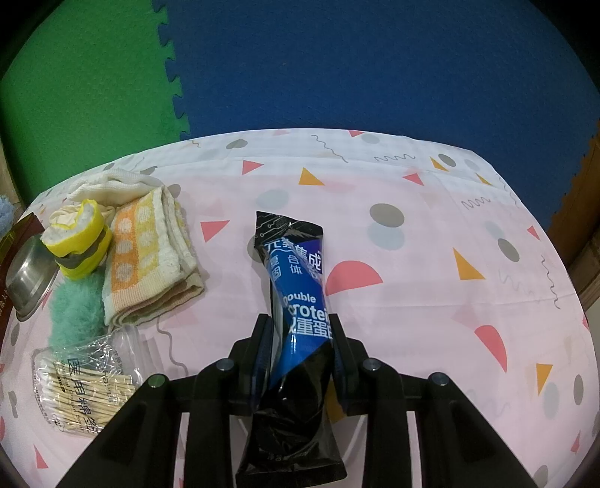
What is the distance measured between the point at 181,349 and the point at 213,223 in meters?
0.108

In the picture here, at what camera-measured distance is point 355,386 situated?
2.60 inches

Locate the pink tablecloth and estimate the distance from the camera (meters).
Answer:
(431, 232), 0.172 meters

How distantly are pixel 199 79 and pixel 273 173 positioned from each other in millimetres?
238

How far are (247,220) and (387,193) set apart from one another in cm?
13.6

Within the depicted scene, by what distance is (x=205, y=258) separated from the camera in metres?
0.161

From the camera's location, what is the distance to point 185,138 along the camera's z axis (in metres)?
0.343

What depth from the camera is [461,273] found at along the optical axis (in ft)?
0.467

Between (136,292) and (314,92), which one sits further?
(314,92)

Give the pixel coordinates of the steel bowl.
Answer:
(28, 274)

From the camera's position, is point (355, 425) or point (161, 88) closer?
point (355, 425)

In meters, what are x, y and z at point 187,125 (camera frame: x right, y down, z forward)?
(-0.190, -0.235, 0.324)

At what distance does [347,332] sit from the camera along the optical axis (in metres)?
0.122

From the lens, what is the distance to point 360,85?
0.866ft

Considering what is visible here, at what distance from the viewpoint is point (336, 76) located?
258 millimetres

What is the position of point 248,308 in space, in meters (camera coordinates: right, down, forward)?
(-0.028, 0.030, 0.134)

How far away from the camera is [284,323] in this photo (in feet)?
0.315

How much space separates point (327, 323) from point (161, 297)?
102 mm
